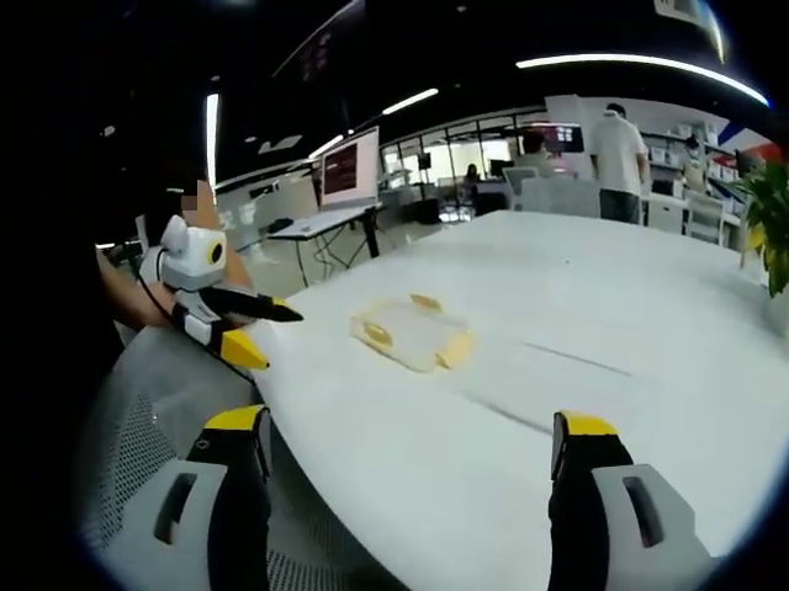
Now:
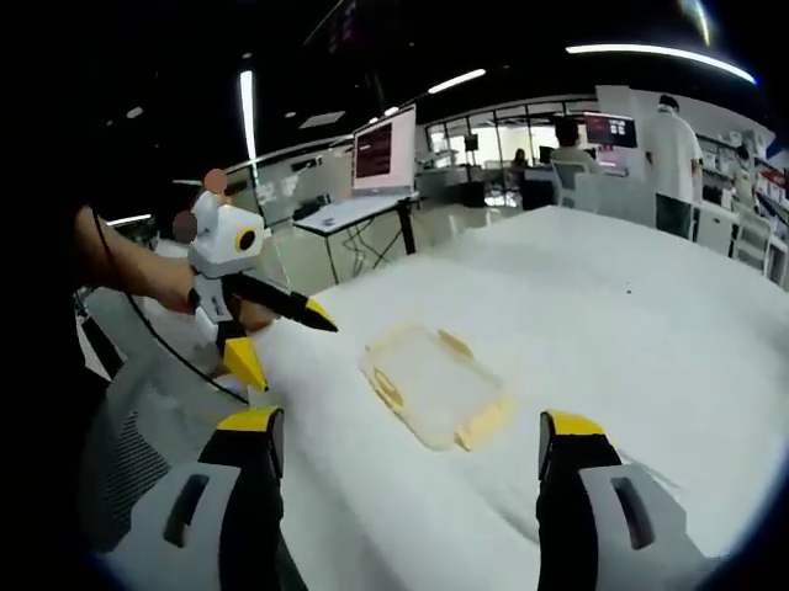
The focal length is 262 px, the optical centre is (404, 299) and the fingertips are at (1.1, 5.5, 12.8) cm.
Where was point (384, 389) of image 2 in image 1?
[374, 337]
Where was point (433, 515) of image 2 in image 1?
[431, 416]
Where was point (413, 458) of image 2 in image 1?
[404, 381]
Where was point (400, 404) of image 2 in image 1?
[389, 345]
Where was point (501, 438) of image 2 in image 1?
[473, 359]
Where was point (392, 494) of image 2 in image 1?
[393, 408]
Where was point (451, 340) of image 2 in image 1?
[424, 300]
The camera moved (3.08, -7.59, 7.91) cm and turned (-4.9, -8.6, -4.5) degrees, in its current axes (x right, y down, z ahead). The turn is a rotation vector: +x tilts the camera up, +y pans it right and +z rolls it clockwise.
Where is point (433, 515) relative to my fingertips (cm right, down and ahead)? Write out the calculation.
In image 1: (431, 416)
Lens distortion: too large to triangulate
Depth ≈ 15.5 cm
Right of the camera ≈ 2.3 cm
Down from the camera ≈ 17.2 cm
From the fingertips = (right, down, depth) - fingertips = (2.3, 17.2, 15.5) - (1.1, 5.5, 12.8) = (1.2, 11.7, 2.7) cm
Would closing now pinch that exact spot? no
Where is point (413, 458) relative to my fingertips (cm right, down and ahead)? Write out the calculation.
In image 1: (404, 381)
Lens distortion: too large to triangulate
Depth ≈ 20.7 cm
Right of the camera ≈ 0.8 cm
Down from the camera ≈ 14.5 cm
From the fingertips = (right, down, depth) - fingertips = (0.8, 14.5, 20.7) - (1.1, 5.5, 12.8) = (-0.3, 9.0, 7.9) cm
Would closing now pinch that exact spot? no
